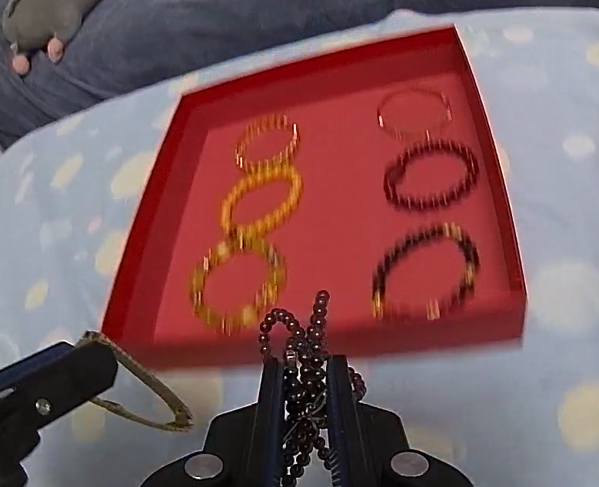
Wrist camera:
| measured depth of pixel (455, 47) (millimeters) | 339 |
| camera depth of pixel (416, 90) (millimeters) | 363 |
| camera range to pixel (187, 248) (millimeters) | 356 |
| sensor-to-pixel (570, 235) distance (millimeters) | 247 |
